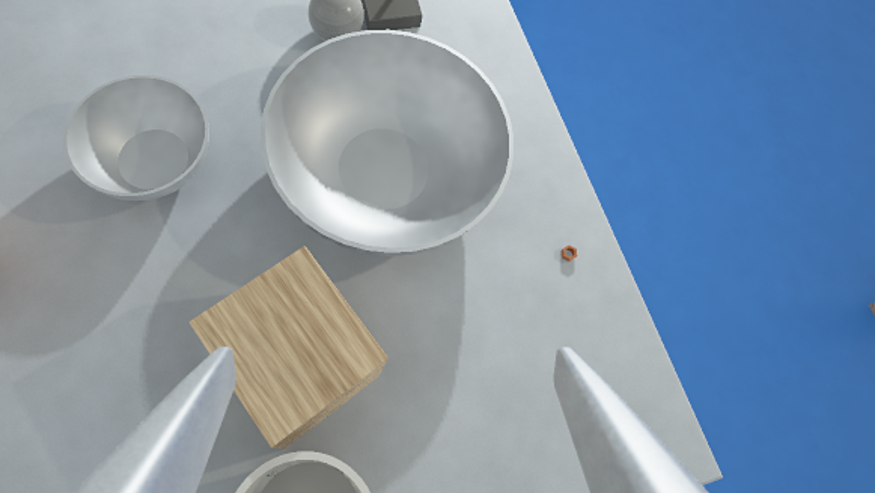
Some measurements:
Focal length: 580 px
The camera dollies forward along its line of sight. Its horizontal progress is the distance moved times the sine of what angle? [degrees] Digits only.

22

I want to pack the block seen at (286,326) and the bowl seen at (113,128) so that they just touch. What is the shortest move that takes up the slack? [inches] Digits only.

3.7

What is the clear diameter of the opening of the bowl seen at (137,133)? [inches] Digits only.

3.4

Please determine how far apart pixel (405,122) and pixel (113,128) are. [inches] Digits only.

8.1

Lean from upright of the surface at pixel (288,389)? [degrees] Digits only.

90

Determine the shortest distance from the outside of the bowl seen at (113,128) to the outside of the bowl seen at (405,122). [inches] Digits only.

1.5

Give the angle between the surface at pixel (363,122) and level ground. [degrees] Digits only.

8

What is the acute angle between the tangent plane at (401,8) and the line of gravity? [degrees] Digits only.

90

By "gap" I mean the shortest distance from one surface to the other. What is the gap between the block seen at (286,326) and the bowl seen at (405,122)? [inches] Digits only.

0.7

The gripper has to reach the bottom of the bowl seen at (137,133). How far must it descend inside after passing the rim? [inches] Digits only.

1.4

